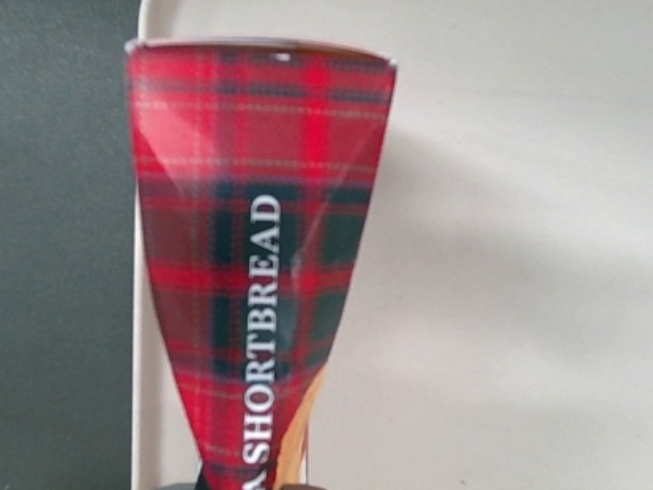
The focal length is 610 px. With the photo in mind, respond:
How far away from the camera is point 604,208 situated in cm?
24.5

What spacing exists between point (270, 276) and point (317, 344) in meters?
0.015

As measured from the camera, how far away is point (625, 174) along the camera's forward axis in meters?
0.244

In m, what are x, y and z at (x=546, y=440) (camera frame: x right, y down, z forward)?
(0.091, 0.081, 0.257)

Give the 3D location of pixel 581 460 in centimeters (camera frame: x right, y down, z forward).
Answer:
(10.6, 9.0, 26.0)

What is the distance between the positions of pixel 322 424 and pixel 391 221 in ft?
0.283

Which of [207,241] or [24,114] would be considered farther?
[24,114]

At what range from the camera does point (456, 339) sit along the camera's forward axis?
0.247 meters

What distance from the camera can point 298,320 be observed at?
0.308ft

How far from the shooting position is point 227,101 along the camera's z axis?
3.35 inches

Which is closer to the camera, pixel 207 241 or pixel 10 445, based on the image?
pixel 207 241

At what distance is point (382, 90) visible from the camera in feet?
0.301

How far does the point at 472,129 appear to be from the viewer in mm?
236

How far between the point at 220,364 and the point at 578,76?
0.198 m

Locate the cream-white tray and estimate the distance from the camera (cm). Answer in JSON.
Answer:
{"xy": [537, 265], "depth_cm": 24.6}

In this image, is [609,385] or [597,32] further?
[609,385]

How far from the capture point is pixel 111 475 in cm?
24.7

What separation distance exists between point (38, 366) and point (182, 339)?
0.571ft

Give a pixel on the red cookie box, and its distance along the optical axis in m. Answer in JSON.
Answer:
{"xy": [257, 296], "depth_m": 0.091}
